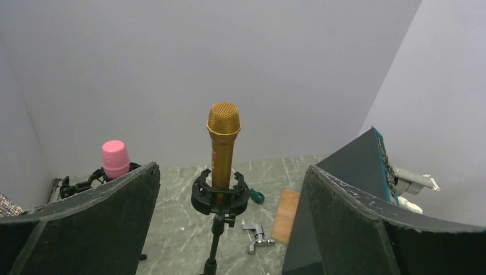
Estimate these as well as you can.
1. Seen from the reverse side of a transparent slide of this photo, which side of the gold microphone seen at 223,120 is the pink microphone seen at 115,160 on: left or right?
right
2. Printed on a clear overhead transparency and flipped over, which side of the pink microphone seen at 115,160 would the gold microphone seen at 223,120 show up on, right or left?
left
